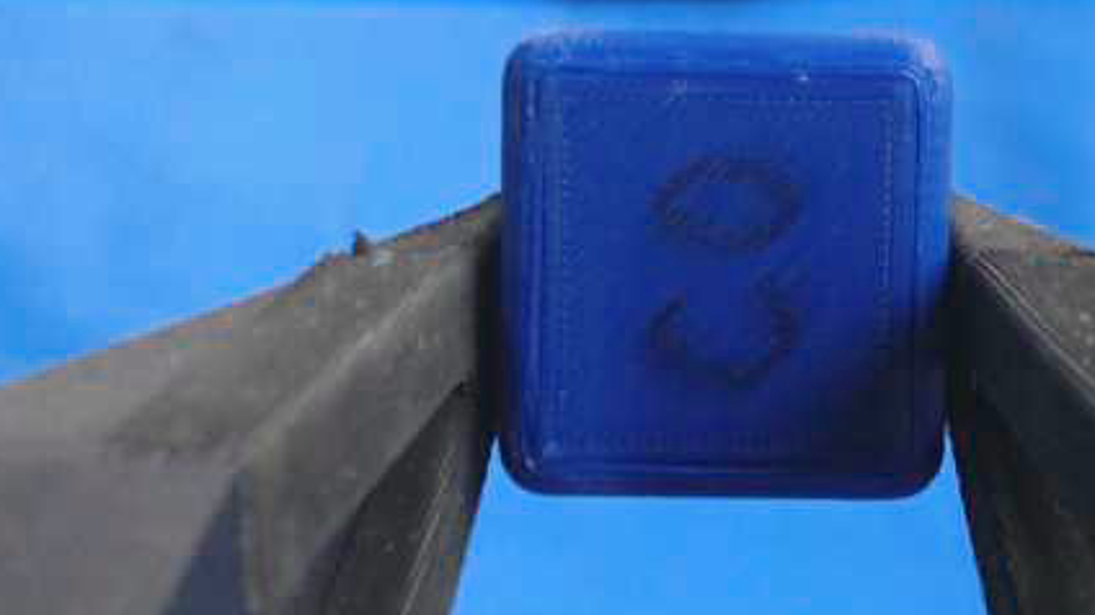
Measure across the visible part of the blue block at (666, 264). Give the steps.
True span ≈ 3.8 cm
Opposite edges: (505, 262), (944, 268)
Apparent span = √((944 - 505)² + (268 - 262)²) = 439 px
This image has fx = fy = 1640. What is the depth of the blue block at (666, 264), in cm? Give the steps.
Distance from the camera = focal length × true span / apparent span = 1640 × 3.8 / 439 = 14.2 cm
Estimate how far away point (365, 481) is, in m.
0.113
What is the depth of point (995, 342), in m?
0.132
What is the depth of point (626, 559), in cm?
47.1
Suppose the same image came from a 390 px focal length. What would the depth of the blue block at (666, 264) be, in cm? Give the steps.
Distance from the camera = focal length × true span / apparent span = 390 × 3.8 / 439 = 3.4 cm
